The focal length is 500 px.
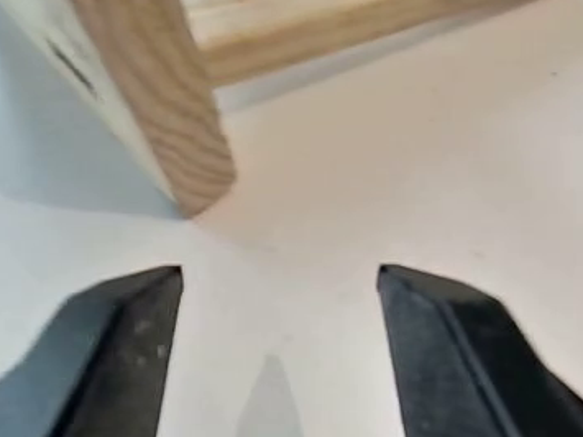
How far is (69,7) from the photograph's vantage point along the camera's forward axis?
0.112m

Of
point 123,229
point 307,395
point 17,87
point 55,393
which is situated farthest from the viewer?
point 17,87

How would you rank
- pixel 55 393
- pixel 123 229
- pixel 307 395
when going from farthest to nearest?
pixel 123 229 > pixel 307 395 > pixel 55 393

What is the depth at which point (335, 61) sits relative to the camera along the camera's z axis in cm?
21.9

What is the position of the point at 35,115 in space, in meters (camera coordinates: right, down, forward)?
(-0.102, -0.041, 0.197)

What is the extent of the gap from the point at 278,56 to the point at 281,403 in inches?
5.07

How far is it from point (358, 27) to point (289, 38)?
1.23 inches

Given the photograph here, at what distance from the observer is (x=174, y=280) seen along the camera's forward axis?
0.333ft

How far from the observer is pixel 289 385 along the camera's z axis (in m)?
0.135

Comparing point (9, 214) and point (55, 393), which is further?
point (9, 214)

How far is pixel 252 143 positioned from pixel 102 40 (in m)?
0.079

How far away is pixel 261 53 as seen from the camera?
19.2 cm

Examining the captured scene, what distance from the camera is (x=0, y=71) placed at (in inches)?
8.39

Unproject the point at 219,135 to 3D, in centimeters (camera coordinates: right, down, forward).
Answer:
(-2.3, -2.6, 15.7)

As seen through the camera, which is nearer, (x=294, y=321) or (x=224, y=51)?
(x=294, y=321)

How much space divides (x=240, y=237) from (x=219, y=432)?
0.208 feet

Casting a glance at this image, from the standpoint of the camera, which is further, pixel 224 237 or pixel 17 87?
pixel 17 87

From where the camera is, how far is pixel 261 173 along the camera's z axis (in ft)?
0.597

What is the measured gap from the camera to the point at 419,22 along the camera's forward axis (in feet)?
0.732

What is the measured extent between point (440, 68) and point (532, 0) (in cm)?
7.1

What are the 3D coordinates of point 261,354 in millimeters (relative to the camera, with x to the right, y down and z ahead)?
(-9, 39, 140)

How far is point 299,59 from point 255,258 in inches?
3.43

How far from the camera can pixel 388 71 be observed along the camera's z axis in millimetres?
216
